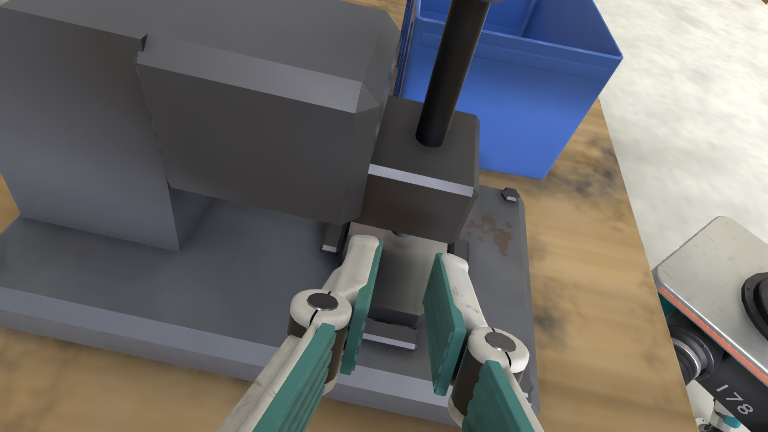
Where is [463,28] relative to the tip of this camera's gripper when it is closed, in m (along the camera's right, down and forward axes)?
(0.022, -0.097, -0.006)

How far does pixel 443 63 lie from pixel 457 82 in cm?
1.0

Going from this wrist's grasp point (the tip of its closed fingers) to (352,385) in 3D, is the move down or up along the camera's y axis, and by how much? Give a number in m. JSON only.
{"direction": "down", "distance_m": 0.058}

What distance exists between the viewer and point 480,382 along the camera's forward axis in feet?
0.387

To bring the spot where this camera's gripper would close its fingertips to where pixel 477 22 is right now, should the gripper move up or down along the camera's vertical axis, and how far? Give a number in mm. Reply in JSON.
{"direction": "up", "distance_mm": 99}

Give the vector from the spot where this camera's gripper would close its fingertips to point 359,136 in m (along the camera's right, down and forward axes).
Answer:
(-0.017, -0.059, 0.002)

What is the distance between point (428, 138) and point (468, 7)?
60 millimetres

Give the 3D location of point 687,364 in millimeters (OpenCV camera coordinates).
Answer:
(512, 250, 754)

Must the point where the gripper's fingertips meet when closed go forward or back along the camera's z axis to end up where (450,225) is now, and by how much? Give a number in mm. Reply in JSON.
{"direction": "forward", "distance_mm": 39}

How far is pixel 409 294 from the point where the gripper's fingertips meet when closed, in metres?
0.076

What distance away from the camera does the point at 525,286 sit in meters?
0.278

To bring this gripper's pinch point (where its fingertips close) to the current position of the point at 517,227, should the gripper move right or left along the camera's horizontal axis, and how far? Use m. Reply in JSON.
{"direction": "right", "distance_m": 0.085}

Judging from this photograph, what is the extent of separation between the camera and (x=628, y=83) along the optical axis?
2.444 m

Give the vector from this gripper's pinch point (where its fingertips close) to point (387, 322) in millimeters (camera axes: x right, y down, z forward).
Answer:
(-5, 28, 68)

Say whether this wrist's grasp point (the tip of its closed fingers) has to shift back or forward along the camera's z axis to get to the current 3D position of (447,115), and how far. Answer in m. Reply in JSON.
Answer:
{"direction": "forward", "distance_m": 0.024}

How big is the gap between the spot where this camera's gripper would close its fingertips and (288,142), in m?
0.073

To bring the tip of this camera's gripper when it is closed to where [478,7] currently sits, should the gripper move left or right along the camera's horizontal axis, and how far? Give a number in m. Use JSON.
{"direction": "right", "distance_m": 0.026}

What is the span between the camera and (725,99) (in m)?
2.506

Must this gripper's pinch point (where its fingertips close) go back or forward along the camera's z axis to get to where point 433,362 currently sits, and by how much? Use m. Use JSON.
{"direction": "back", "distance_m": 0.027}
